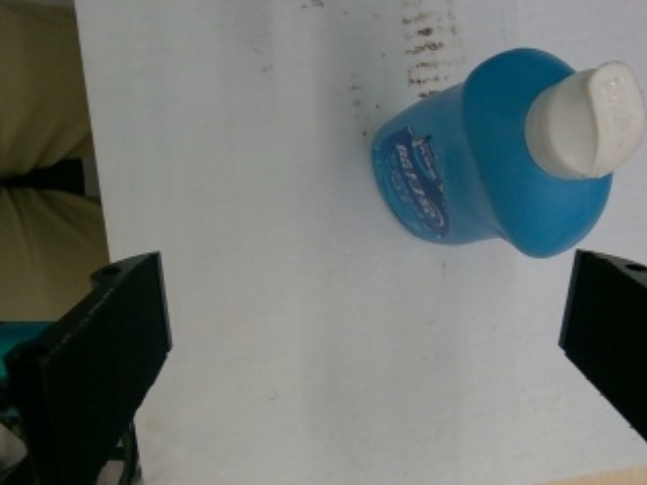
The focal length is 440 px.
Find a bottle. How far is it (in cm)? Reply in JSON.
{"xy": [498, 156], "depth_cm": 16.4}
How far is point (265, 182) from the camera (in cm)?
31.1
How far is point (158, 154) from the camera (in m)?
0.302
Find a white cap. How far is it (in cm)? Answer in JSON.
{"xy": [587, 112], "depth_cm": 13.5}
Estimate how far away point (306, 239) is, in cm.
31.6
